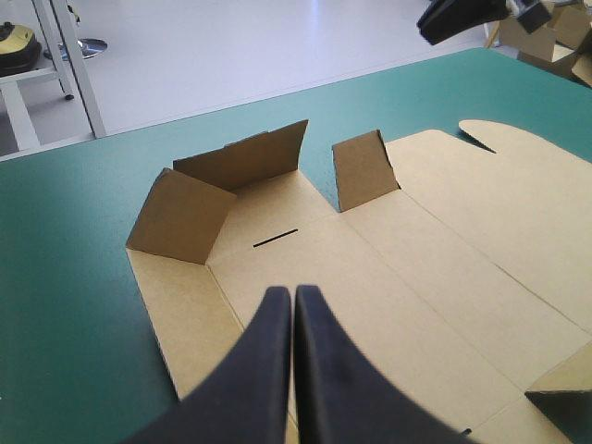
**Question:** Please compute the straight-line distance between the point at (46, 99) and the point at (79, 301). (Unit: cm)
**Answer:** approx. 192.8 centimetres

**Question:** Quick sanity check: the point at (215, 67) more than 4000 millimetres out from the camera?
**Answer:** no

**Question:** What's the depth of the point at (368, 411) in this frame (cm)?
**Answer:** approx. 6.6 centimetres

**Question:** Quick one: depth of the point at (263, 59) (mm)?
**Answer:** approx. 2474 millimetres

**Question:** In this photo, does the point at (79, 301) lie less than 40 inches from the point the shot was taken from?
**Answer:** yes

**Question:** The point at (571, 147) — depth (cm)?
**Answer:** approx. 67.7 centimetres

